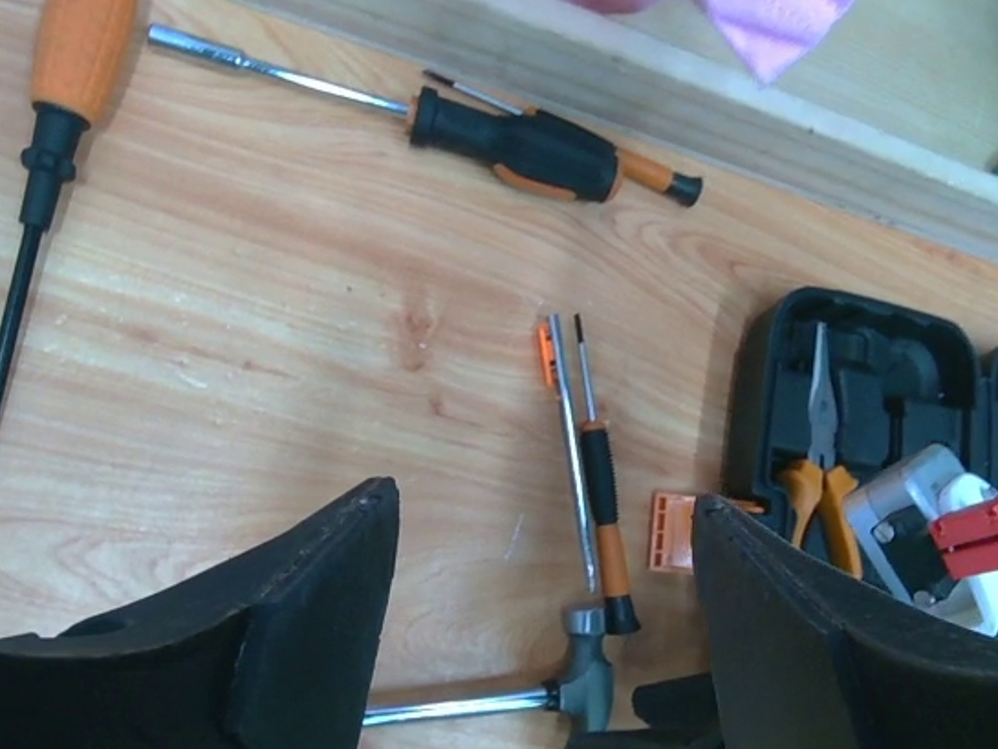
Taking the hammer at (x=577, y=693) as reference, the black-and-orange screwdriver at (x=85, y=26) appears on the left side in the photo.
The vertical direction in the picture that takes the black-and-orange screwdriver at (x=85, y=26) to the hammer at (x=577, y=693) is down.
